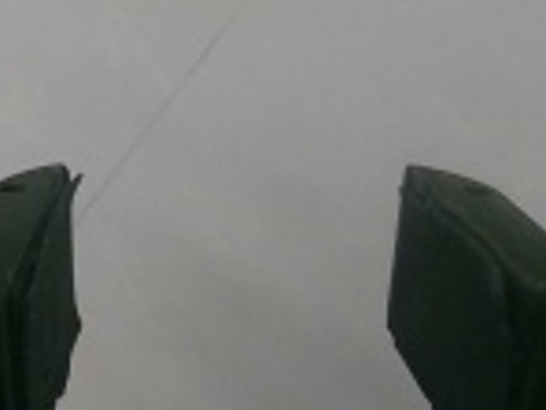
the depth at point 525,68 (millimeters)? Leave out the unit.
202

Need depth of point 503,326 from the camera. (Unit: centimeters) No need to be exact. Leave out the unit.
8

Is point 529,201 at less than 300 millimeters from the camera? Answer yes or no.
yes

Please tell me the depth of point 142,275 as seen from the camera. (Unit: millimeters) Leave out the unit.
178

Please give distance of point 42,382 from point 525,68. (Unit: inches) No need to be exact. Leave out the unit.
6

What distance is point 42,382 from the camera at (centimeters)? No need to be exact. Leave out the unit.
8

